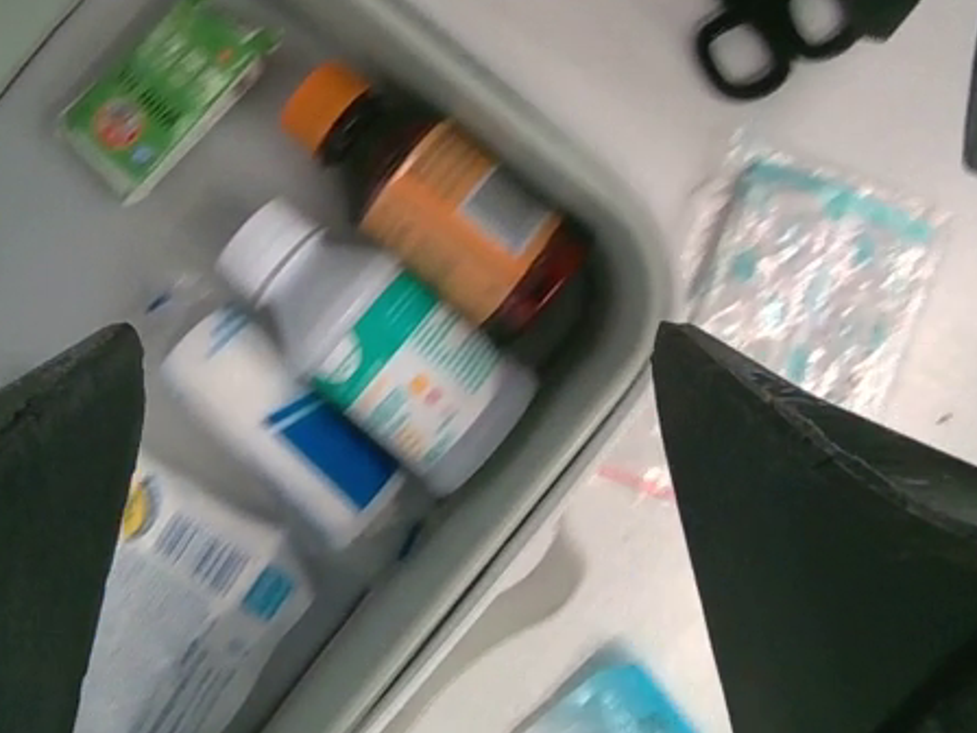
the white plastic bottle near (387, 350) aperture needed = 43 mm
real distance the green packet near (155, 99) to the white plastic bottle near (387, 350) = 110 mm
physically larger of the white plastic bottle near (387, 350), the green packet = the white plastic bottle
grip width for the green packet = 35 mm
